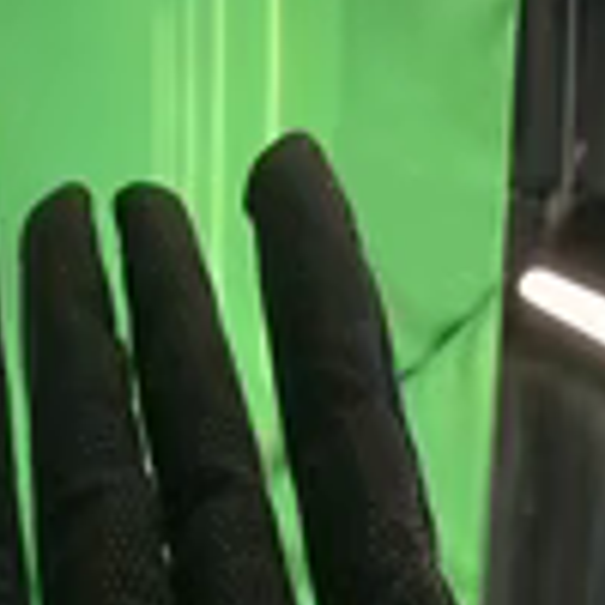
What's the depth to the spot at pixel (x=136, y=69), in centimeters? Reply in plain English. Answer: The distance between the lens and the spot at pixel (x=136, y=69) is 119.0 cm.
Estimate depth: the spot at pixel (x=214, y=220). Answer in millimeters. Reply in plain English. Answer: The depth of the spot at pixel (x=214, y=220) is 1263 mm.
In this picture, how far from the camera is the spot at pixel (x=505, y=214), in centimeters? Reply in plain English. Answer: Along the camera's viewing axis, the spot at pixel (x=505, y=214) is 141.8 cm out.
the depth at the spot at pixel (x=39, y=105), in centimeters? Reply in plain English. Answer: Relative to the camera, the spot at pixel (x=39, y=105) sits at a depth of 114.5 cm.
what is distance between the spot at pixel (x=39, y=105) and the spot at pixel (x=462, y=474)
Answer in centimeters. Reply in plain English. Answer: The distance from the spot at pixel (x=39, y=105) to the spot at pixel (x=462, y=474) is 91.6 cm.
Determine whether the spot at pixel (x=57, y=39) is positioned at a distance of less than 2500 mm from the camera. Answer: Yes
